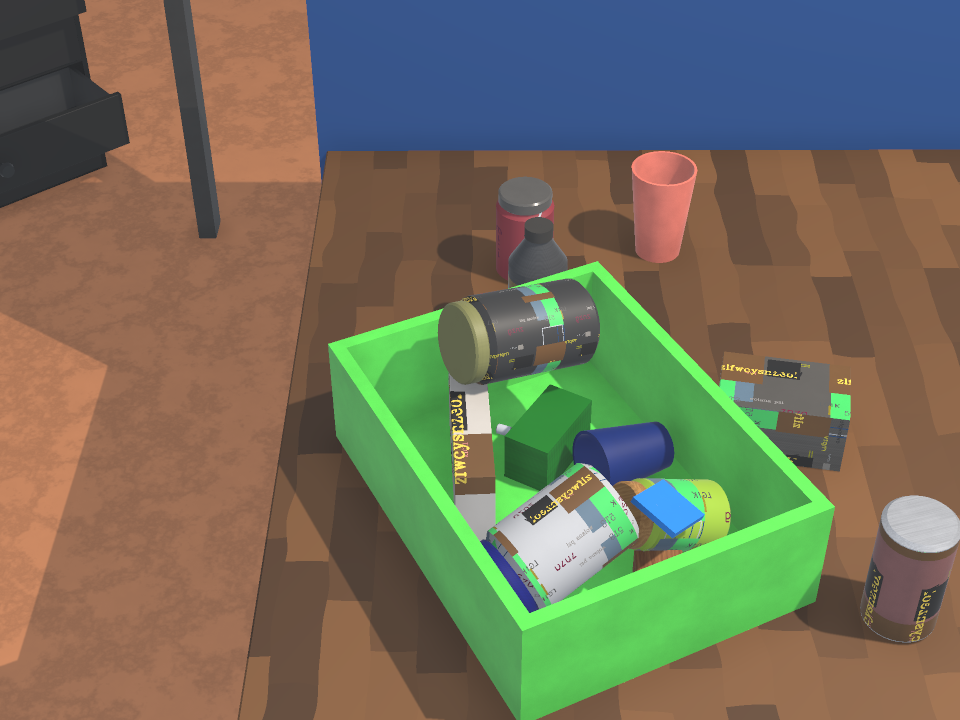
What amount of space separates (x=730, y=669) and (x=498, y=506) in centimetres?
27.8

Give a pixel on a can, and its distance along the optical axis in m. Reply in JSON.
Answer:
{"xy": [910, 568], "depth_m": 1.244}

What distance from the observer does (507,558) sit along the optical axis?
1.247 m

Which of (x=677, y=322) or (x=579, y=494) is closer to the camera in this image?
(x=579, y=494)

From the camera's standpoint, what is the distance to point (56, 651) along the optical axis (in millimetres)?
2069

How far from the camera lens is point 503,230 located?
1.671 meters

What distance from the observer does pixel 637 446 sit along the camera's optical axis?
1.414 meters

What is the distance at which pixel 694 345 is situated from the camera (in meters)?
1.626

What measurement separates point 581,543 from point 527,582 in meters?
0.056

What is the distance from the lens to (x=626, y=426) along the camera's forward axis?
143.4 cm

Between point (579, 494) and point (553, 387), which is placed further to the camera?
point (553, 387)

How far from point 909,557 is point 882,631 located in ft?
0.321

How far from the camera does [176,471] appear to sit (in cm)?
234.6

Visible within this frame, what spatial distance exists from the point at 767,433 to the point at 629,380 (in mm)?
153

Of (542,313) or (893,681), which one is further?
(542,313)

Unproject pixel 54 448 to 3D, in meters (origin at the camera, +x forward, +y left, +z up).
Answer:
(2.388, 0.680, -0.141)

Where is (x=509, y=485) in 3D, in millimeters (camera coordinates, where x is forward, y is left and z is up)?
(1456, -29, -122)

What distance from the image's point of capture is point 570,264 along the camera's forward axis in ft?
5.720
